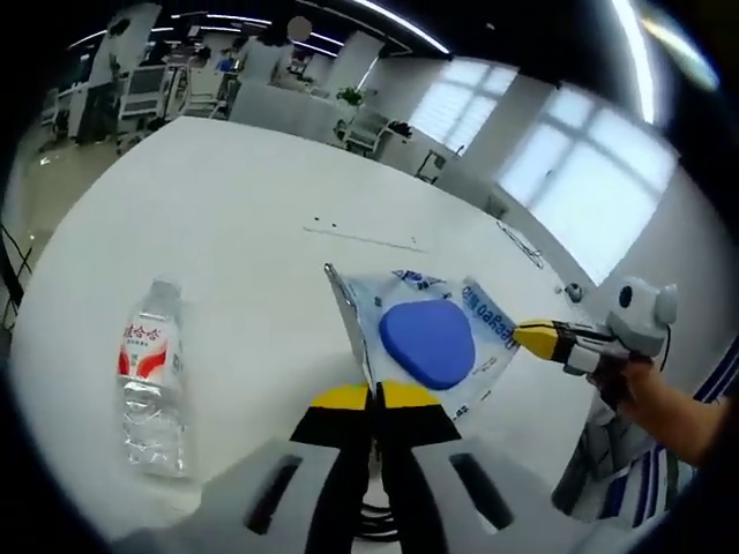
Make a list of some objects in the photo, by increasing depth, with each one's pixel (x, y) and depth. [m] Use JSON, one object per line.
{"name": "blue plastic lid", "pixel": [432, 341], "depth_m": 0.166}
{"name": "green potted plant", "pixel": [352, 96], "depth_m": 2.815}
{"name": "office chair", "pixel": [363, 135], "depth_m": 2.851}
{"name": "office chair", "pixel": [433, 164], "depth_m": 2.887}

